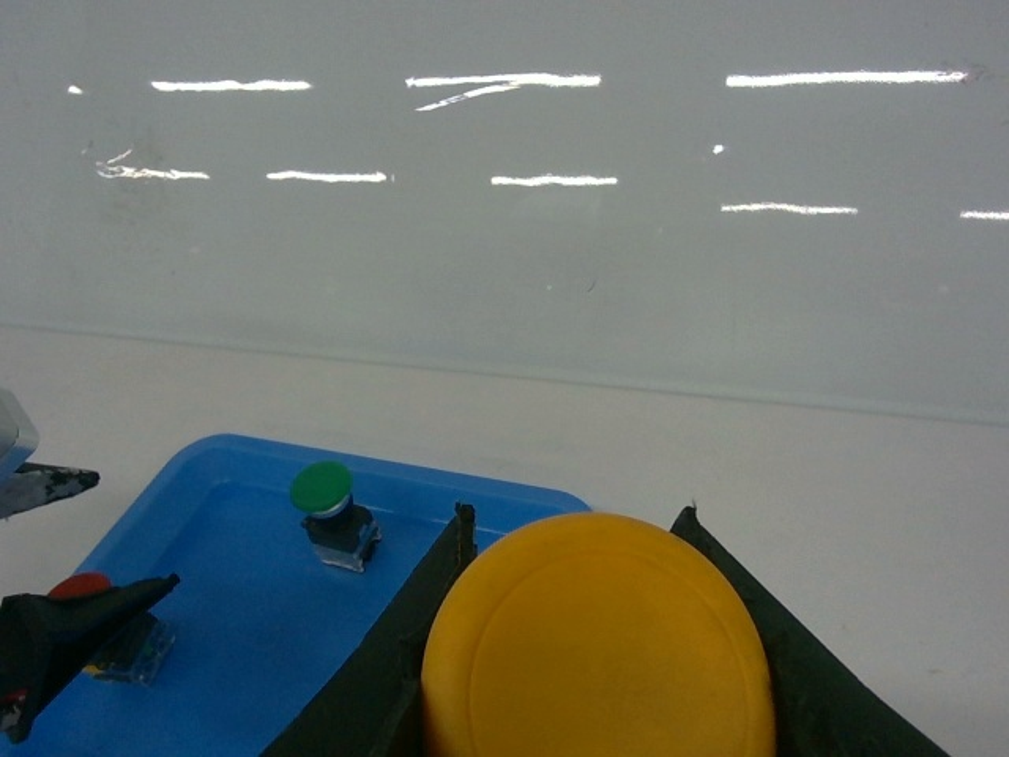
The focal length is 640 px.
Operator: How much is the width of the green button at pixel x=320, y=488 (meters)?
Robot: 0.036 m
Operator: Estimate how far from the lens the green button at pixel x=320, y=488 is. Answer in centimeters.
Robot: 37.9 cm
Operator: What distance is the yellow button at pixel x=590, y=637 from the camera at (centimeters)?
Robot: 6.6 cm
